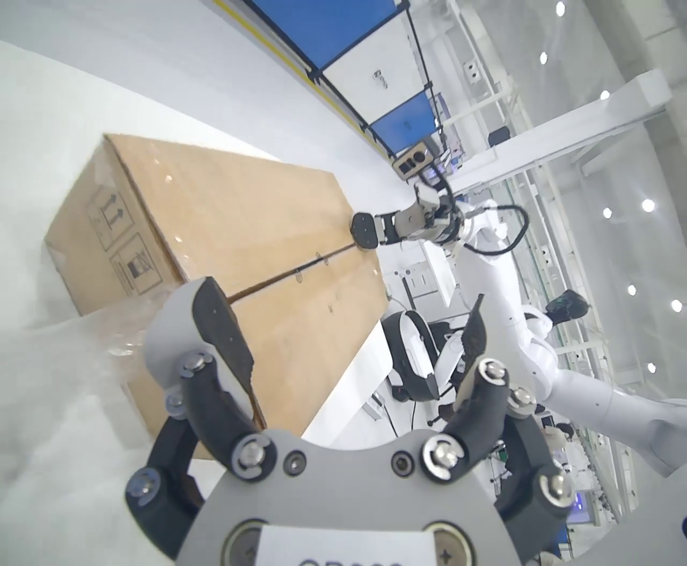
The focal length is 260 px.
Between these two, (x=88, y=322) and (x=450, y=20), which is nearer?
(x=88, y=322)

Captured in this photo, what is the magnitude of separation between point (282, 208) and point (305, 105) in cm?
261.7

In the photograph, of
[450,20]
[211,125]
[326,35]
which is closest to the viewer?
[211,125]

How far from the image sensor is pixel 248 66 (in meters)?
1.695

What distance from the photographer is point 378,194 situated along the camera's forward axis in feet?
11.513

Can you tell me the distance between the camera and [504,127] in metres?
4.883

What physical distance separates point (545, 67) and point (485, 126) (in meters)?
1.416

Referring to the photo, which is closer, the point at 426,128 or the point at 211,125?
the point at 211,125

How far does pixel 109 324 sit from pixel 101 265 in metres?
0.047

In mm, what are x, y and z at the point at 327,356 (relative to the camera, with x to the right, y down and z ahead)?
(-21, 71, 248)

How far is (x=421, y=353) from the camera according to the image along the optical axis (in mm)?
1947

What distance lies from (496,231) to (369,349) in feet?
1.357

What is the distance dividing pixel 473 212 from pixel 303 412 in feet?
1.198

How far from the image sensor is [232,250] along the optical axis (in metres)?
0.188

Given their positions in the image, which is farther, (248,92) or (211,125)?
(248,92)

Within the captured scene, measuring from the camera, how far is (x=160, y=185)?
155mm

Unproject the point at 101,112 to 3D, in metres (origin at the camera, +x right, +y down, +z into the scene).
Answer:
(-0.295, -0.203, 0.279)

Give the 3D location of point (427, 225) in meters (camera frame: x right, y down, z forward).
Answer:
(0.105, -0.077, 0.344)

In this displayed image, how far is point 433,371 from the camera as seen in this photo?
1981 millimetres

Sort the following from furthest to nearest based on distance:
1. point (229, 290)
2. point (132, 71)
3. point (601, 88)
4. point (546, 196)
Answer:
1. point (546, 196)
2. point (601, 88)
3. point (132, 71)
4. point (229, 290)

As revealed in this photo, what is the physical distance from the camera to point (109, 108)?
289mm

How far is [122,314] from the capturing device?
0.598ft

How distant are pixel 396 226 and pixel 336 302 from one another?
6.49 inches
